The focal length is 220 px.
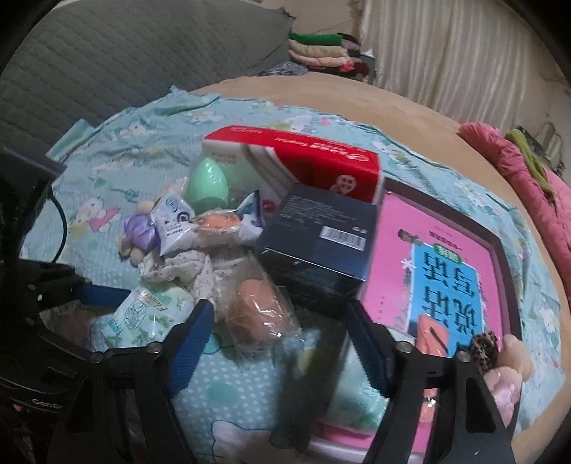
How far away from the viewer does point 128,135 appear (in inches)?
14.72

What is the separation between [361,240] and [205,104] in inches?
23.84

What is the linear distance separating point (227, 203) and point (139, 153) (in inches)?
11.01

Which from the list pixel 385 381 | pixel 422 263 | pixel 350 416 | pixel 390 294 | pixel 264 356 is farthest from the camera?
pixel 422 263

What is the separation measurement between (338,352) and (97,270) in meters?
0.24

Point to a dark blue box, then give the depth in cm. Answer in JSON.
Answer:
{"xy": [321, 232], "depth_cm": 14.6}

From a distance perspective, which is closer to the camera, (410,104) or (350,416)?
(350,416)

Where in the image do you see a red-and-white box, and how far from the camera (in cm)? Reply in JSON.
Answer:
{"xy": [296, 164], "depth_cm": 18.2}

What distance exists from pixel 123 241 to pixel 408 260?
0.30m

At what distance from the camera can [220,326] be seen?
159 millimetres

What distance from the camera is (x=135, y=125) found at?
39.1 cm

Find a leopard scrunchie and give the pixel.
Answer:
[484, 348]

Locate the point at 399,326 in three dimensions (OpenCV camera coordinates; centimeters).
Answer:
(10.1, 7.1, 16.2)

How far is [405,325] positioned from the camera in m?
0.16

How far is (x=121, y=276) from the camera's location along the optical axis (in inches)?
6.82

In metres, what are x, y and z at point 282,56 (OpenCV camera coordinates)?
(0.003, -1.385, 1.187)

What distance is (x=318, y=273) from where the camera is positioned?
0.447 ft

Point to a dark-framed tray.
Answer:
(496, 246)

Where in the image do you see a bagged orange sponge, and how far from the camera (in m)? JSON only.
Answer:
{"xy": [255, 314], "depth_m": 0.123}

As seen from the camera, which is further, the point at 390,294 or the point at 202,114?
the point at 202,114

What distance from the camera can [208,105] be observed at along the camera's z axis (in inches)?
20.48

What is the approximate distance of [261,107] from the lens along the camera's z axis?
0.51 metres
